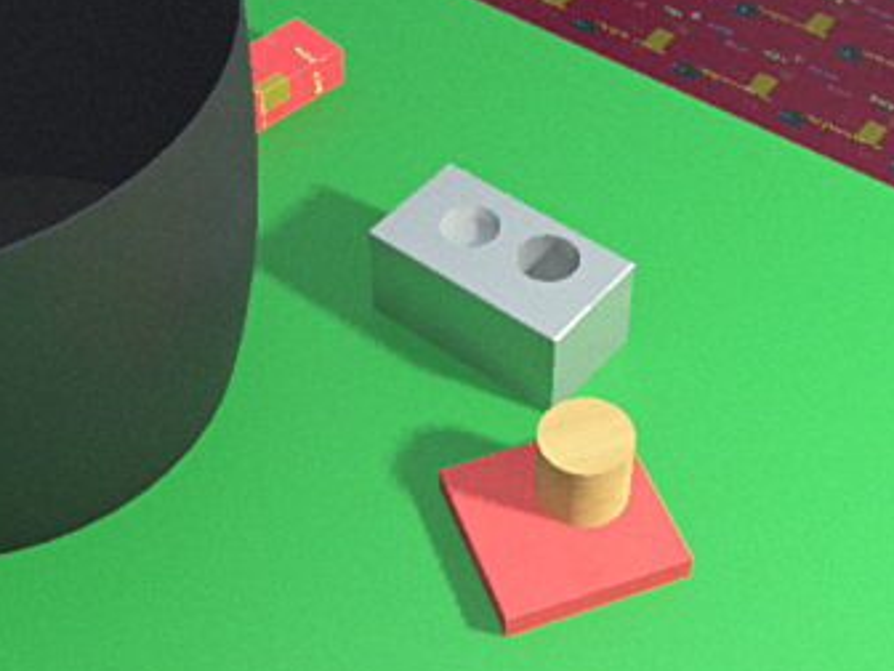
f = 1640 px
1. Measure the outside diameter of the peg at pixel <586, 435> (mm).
36 mm
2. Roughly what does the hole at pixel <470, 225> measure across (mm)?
25 mm
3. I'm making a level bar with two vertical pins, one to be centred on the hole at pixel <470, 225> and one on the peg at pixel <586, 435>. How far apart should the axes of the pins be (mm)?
118 mm
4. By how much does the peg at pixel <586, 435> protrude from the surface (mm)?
34 mm
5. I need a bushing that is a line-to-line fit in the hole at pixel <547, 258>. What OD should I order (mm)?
27 mm
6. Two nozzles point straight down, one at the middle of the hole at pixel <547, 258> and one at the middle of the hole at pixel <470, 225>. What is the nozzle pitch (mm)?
37 mm
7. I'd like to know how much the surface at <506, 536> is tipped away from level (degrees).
0 deg
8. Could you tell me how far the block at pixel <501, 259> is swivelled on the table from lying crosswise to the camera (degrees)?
39 deg
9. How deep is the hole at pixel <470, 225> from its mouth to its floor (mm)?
8 mm
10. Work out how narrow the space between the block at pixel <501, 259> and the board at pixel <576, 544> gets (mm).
18 mm
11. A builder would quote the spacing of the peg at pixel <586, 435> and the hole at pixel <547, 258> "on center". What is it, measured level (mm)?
92 mm
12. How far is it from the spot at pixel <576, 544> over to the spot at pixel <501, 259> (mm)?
124 mm
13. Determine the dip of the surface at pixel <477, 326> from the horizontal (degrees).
90 deg
